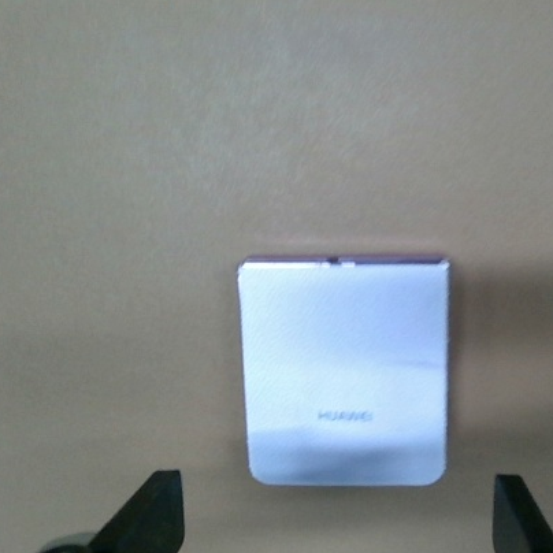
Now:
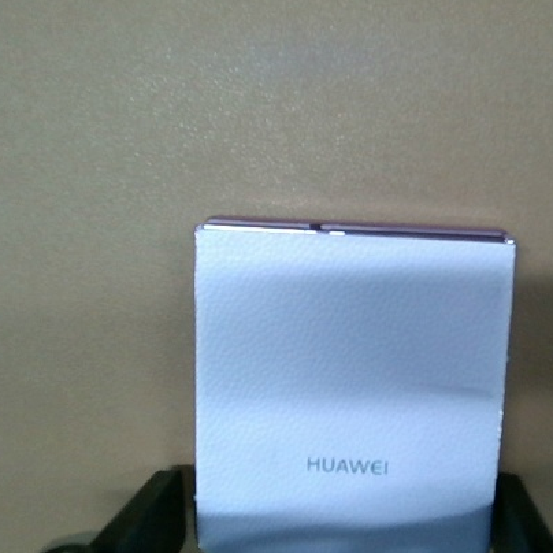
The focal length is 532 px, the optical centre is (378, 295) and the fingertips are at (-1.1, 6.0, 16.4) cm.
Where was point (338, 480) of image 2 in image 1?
[339, 426]
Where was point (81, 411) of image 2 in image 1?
[166, 390]
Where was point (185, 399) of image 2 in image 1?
[237, 378]
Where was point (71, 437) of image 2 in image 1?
[160, 408]
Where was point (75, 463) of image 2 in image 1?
[163, 426]
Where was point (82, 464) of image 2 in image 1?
[168, 427]
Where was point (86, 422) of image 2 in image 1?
[169, 397]
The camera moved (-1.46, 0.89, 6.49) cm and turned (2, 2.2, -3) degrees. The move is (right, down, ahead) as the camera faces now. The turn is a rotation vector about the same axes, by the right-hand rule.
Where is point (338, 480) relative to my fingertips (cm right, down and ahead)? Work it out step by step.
Match in image 1: (339, 426)
Lens distortion: small
Corrected for the turn = (339, 426) rotated by (-2, -2.2, 3) degrees = (311, 444)
Disparity in y = 444 - 480 = -36 px
Pixels from centre = 444 - 295 = 149 px
Depth = (focal length * move down - pixels from centre * move ahead) / disparity = (532 * 0.89 - 149 * 6.49) / (-36) = (473.48 - 967.01) / (-36) = -493.53 / (-36) = 13.7 cm
Right of the camera = (x - centre x) * depth / focal length = (338 - 378) * 13.7 / 532 = -1.0 cm
Down from the camera = (y - centre y) * depth / focal length = (480 - 295) * 13.7 / 532 = 4.8 cm
Offset = (right, down, depth) - fingertips = (-1.0, 4.8, 13.7) - (-1.1, 6.0, 16.4) = (0.1, -1.2, -2.7) cm
Is that point where the fingertips would close? maybe
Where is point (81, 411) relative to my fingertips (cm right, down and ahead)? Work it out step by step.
Match in image 1: (166, 390)
Lens distortion: small
Corrected for the turn = (166, 390) rotated by (-2, -2.2, 3) degrees = (135, 399)
Disparity in x = 135 - 81 = 54 px
Pixels from centre = 135 - 378 = -243 px
Depth = (focal length * move right - pixels from centre * move ahead) / disparity = (532 * (-1.46) - (-243) * 6.49) / 54 = (-776.72 - (-1577.07)) / 54 = 800.35 / 54 = 14.8 cm
Right of the camera = (x - centre x) * depth / focal length = (81 - 378) * 14.8 / 532 = -8.3 cm
Down from the camera = (y - centre y) * depth / focal length = (411 - 295) * 14.8 / 532 = 3.2 cm
Offset = (right, down, depth) - fingertips = (-8.3, 3.2, 14.8) - (-1.1, 6.0, 16.4) = (-7.2, -2.8, -1.6) cm
Is that point where the fingertips would close? no
